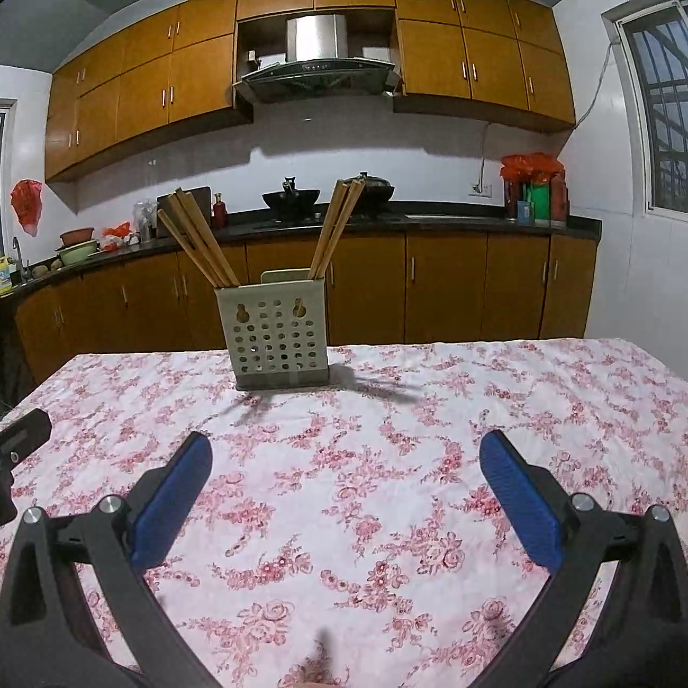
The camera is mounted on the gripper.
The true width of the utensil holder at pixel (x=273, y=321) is 13.1 centimeters.
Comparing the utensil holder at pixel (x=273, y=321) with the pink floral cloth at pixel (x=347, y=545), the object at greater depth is the utensil holder.
